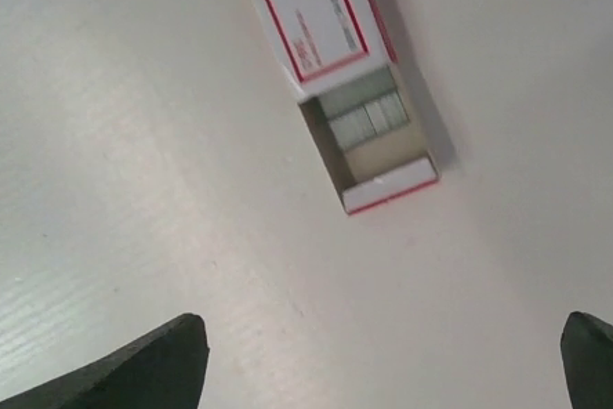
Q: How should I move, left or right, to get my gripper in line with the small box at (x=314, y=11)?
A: left
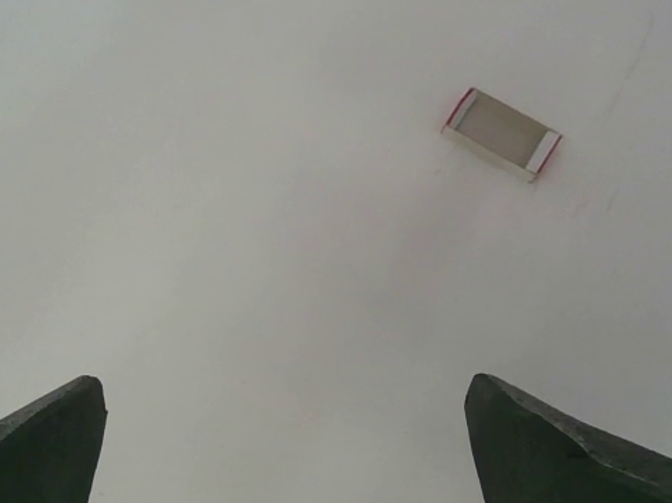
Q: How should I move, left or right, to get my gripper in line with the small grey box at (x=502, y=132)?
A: right
